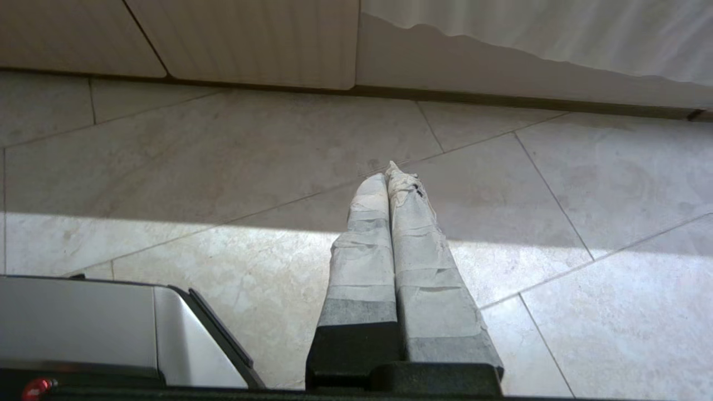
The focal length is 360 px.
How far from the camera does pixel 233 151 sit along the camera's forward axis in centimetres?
81.3

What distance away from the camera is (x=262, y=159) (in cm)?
80.8

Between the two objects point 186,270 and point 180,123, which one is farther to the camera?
point 180,123

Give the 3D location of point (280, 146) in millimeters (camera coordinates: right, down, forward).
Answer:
(-181, -127, 822)

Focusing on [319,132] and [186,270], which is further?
[319,132]

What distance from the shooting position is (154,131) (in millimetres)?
825

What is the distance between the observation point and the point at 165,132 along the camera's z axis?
0.825m

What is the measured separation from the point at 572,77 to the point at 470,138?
249 mm

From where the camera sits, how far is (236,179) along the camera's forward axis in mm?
784

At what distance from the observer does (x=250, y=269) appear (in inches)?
27.76

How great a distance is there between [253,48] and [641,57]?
2.542 feet

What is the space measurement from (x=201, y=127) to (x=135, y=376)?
23.11 inches

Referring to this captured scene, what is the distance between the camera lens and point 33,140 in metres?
0.801

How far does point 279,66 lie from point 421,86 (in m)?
0.327

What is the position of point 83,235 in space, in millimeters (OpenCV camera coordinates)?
(-566, 70, 720)

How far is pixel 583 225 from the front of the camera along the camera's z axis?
0.777 metres

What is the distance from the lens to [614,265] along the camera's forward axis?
743 millimetres

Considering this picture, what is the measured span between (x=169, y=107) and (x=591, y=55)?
934mm

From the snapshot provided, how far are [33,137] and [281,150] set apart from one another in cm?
56.9

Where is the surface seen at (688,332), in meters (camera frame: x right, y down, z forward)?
(0.649, 0.258, 0.691)
